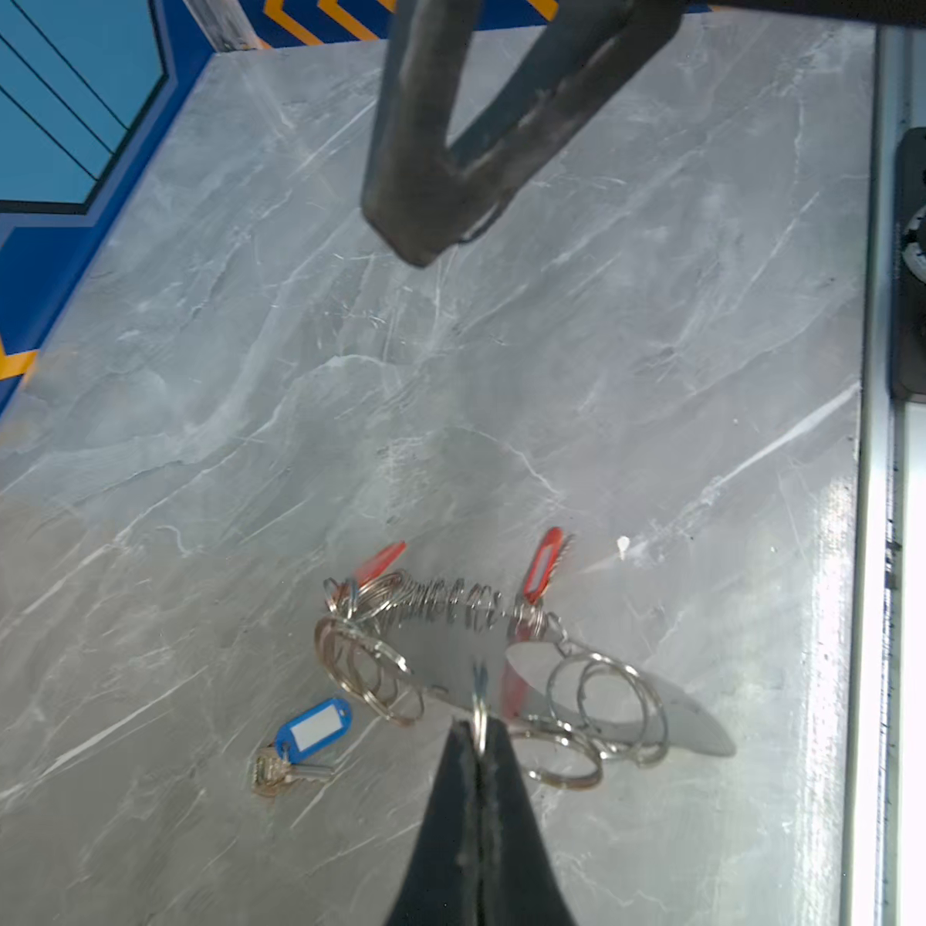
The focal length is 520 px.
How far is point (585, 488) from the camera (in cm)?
33.8
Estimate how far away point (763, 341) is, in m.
0.344
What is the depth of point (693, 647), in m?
0.291
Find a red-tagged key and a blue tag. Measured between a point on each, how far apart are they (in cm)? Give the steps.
Red-tagged key: at (376, 564), depth ≈ 34.8 cm
Blue tag: at (305, 735), depth ≈ 32.2 cm
Offset in the image plane ≈ 10.2 cm
Depth offset = 34.8 - 32.2 = 2.6 cm
Distance = √(offset in the image plane² + depth offset²) = √(10.2² + 2.6²) = 10.5 cm
